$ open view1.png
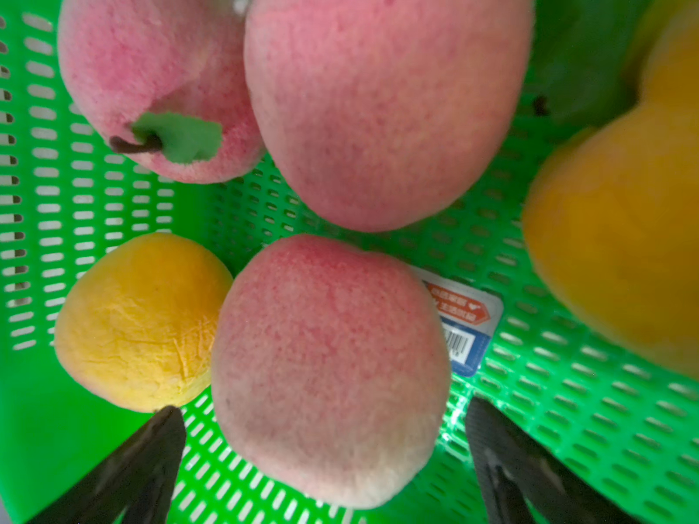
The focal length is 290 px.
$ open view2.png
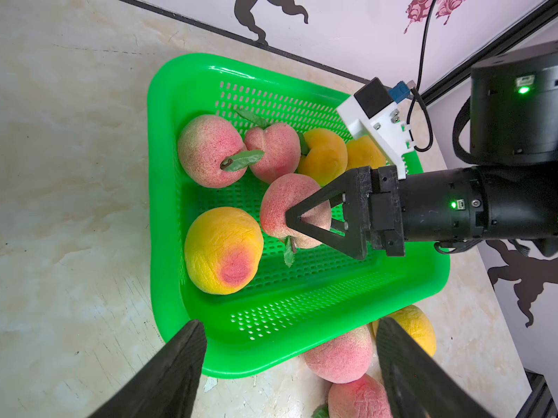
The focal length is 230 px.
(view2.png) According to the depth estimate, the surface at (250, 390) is 24.9 centimeters from the camera.
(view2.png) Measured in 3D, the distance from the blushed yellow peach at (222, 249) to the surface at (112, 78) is 23.7 centimeters.
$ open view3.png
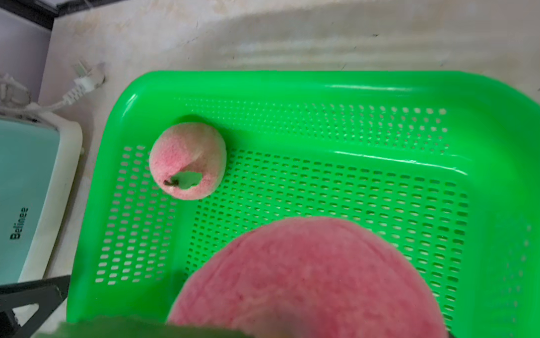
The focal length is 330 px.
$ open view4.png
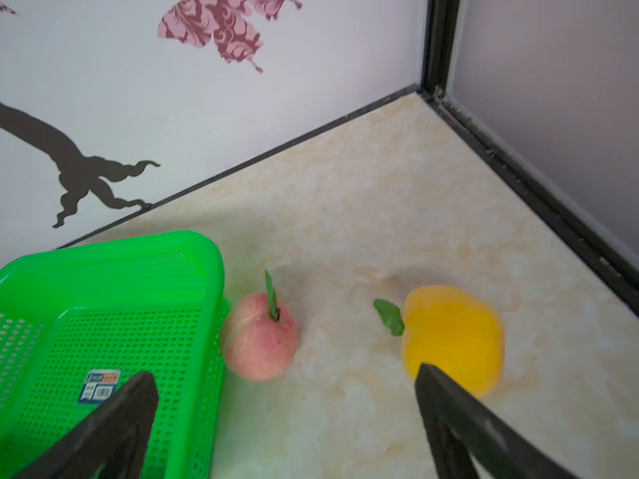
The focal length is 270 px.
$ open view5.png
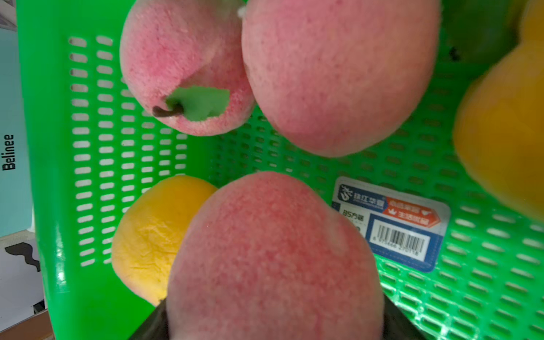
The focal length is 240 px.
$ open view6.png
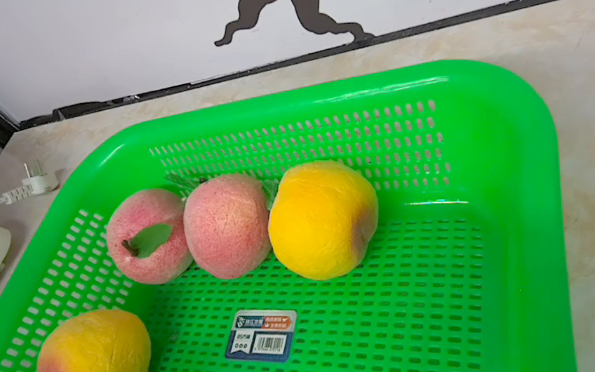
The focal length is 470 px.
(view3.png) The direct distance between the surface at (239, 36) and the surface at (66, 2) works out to 44.9 centimeters.
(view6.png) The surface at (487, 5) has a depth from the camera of 46.6 centimeters.
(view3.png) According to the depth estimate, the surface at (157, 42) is 49.2 centimeters from the camera.
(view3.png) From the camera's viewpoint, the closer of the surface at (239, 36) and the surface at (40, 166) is the surface at (239, 36).
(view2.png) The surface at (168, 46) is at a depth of 32.0 centimeters.
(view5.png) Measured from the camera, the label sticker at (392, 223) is 13.1 centimeters away.
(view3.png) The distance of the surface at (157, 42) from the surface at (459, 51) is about 39.7 centimeters.
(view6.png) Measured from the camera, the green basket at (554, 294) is 18.6 centimeters away.
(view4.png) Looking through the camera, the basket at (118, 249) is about 28.9 centimeters away.
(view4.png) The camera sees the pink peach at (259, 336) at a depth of 23.2 centimeters.
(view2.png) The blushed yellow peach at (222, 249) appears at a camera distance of 19.8 centimeters.
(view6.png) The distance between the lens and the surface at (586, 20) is 37.5 centimeters.
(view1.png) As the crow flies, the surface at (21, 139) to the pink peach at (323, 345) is 13.0 centimeters.
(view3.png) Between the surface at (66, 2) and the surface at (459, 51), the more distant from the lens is the surface at (66, 2).
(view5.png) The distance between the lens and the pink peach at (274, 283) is 6.8 centimeters.
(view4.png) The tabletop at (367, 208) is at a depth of 36.1 centimeters.
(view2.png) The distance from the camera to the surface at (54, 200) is 21.9 centimeters.
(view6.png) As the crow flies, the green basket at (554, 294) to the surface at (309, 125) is 19.3 centimeters.
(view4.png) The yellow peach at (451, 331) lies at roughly 20.4 centimeters from the camera.
